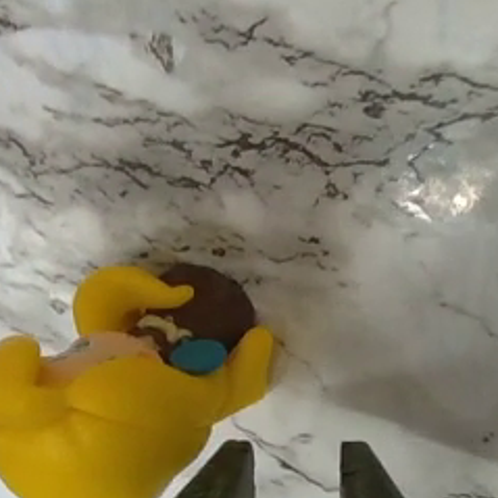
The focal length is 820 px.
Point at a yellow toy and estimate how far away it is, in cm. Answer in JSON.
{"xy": [88, 428], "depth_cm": 13.2}
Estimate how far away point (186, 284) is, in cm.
16.5
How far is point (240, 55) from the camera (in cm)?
14.0
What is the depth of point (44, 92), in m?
0.164
